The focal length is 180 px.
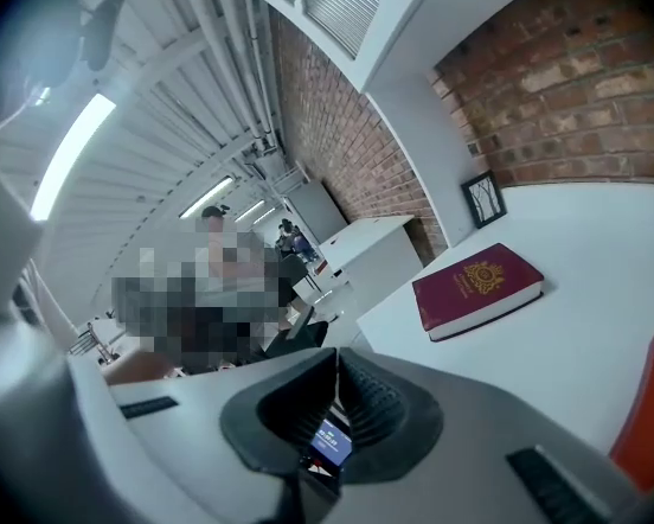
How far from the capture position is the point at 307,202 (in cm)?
243.4

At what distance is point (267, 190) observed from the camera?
3.749 metres

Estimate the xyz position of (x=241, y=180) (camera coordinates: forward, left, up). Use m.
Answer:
(3.602, 1.922, 1.788)

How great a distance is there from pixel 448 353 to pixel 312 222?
2398mm

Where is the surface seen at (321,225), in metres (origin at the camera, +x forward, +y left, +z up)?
(2.520, 0.079, 0.516)

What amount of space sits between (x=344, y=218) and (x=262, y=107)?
1.814 metres

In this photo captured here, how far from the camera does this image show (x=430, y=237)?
1.042 metres

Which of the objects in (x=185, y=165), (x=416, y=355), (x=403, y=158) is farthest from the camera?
(x=185, y=165)

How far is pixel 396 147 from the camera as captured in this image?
2.646 feet

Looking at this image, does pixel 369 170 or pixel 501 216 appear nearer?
pixel 501 216

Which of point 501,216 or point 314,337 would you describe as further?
point 314,337

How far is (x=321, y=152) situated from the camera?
1785 mm

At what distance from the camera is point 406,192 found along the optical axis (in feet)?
3.245

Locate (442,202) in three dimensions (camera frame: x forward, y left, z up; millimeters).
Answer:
(435, -326, 172)

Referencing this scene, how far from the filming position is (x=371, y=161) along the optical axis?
1113 mm

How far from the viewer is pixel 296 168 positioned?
3044mm

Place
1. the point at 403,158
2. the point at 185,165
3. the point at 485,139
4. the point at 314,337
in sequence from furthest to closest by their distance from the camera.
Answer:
the point at 185,165 → the point at 314,337 → the point at 403,158 → the point at 485,139

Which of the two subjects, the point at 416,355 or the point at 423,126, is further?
the point at 423,126

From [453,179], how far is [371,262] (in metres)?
0.689

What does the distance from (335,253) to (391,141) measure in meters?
0.851

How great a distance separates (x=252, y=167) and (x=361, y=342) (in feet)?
12.442

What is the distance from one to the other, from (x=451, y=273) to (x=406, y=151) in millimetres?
328

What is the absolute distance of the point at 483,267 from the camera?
27.8 centimetres
